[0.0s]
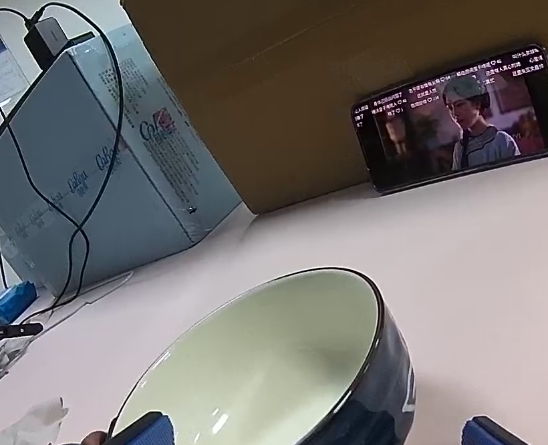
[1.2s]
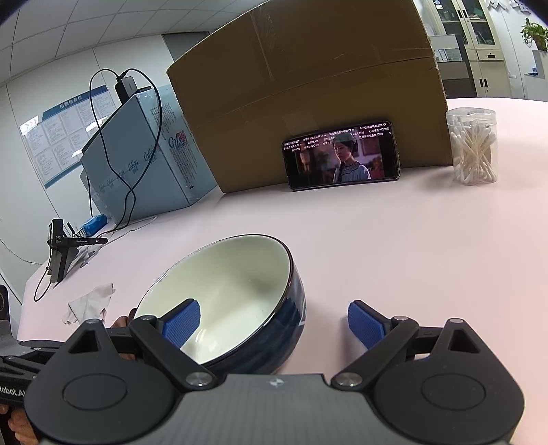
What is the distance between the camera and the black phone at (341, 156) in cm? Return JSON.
{"estimate_cm": 33.8}

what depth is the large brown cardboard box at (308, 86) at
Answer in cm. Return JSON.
{"estimate_cm": 31.1}

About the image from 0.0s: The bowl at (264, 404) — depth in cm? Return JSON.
{"estimate_cm": 19.4}

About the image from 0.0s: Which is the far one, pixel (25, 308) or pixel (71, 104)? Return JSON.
{"estimate": "pixel (25, 308)"}

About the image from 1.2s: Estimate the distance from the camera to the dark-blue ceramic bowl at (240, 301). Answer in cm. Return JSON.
{"estimate_cm": 18.7}

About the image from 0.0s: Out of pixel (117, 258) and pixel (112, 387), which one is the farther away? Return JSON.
{"estimate": "pixel (117, 258)"}

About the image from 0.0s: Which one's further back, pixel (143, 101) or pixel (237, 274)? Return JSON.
{"estimate": "pixel (143, 101)"}

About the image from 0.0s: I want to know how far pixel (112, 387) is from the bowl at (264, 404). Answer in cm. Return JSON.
{"estimate_cm": 23.3}

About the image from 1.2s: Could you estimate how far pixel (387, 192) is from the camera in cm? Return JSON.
{"estimate_cm": 29.2}

